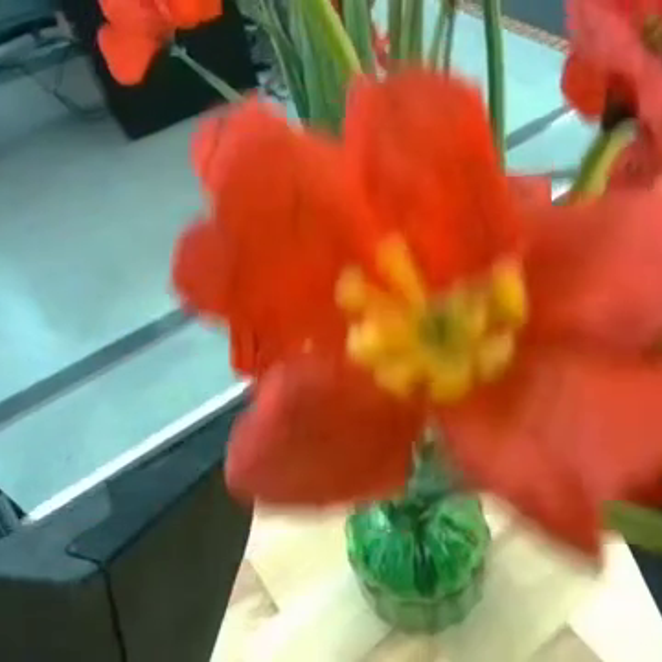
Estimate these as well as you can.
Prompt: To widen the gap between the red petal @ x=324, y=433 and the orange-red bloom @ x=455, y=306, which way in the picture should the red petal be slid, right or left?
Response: left

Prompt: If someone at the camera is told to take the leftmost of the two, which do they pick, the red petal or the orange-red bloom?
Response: the red petal

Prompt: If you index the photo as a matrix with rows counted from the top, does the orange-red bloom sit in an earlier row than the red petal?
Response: yes

